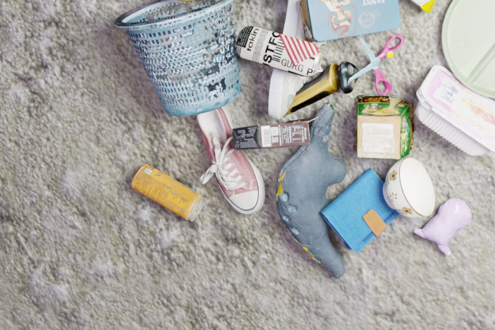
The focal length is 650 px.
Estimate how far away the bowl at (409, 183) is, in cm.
119.9
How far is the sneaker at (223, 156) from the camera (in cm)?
127.2
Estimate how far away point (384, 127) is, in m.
1.135
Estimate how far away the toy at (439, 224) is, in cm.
122.3
